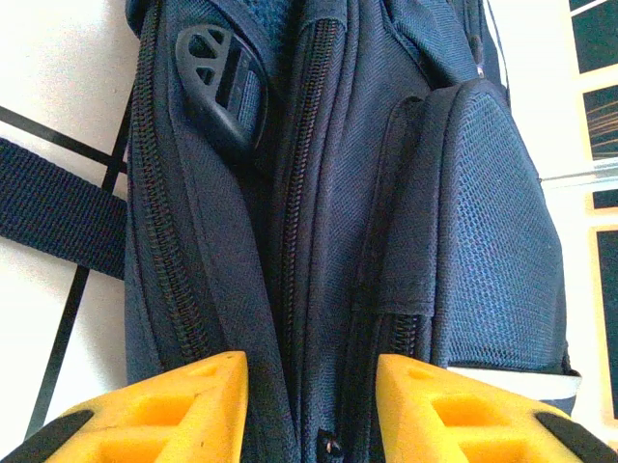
* **closer: point column 173, row 417 or point column 236, row 37:** point column 173, row 417
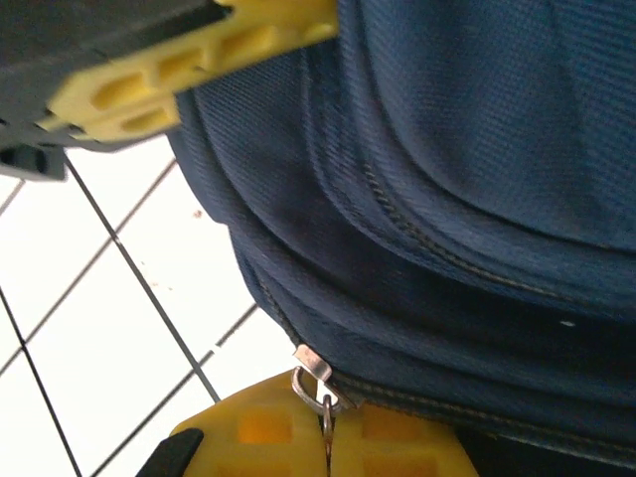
* **closer: point column 179, row 218 or point column 226, row 429:** point column 226, row 429
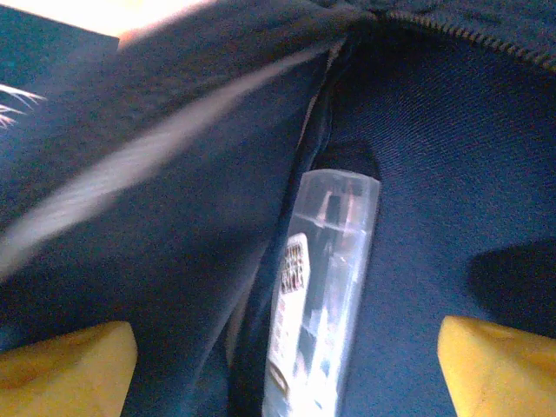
* **closer: point column 447, row 241 or point column 499, row 42:** point column 499, row 42
